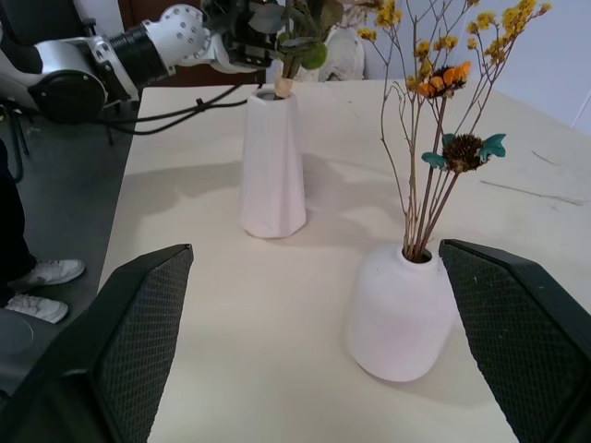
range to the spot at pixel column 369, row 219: 17 inches
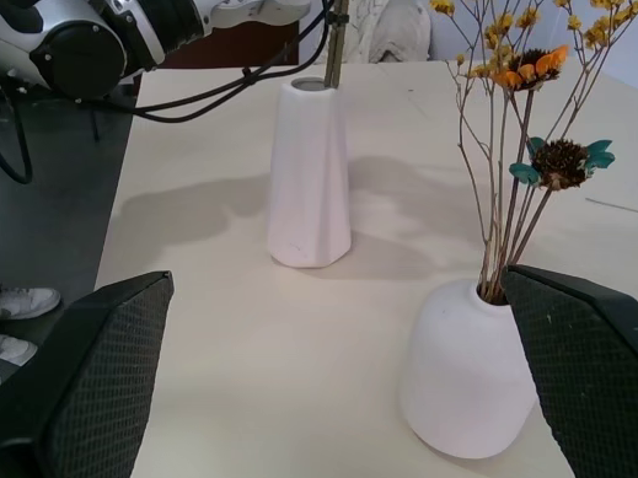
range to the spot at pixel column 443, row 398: 10 inches
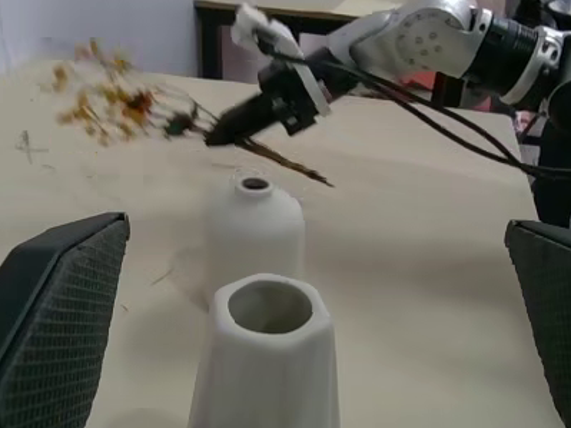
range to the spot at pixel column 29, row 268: 3 inches
